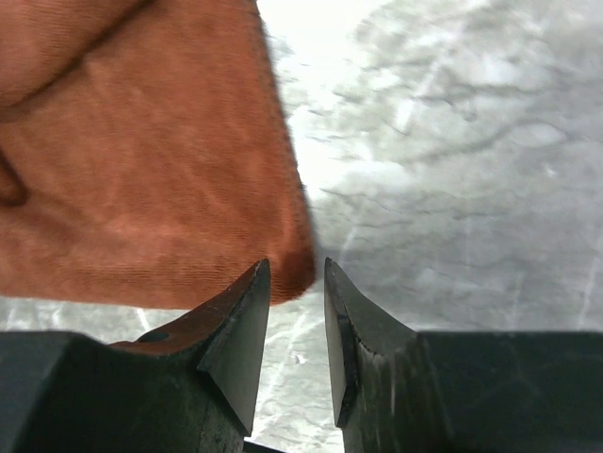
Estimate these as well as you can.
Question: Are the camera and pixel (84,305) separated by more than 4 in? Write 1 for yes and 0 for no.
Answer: 1

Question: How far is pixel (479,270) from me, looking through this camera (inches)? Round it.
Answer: Pixel (479,270) sits about 6 in away.

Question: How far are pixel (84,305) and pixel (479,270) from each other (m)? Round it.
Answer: My estimate is 0.21 m.

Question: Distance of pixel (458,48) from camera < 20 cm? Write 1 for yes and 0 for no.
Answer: 1

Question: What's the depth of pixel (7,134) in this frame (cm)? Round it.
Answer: It's roughly 18 cm from the lens.

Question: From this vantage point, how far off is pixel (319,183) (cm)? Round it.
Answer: The camera is 15 cm from pixel (319,183).

